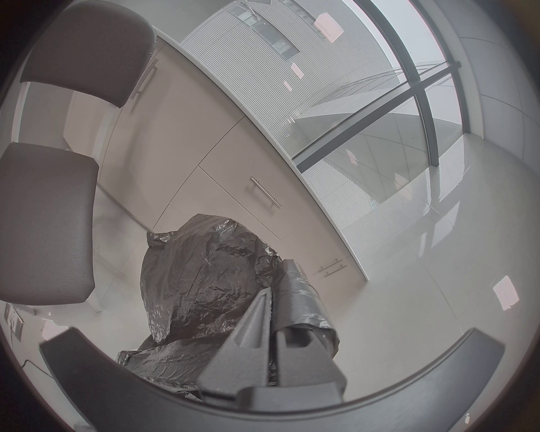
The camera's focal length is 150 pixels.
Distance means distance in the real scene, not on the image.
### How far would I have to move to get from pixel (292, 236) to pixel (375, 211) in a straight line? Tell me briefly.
About 1.042 metres, straight-line.

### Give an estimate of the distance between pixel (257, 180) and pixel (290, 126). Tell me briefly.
Estimated: 0.641 metres.

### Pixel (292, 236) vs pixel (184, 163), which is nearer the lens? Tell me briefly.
Pixel (184, 163), I think.

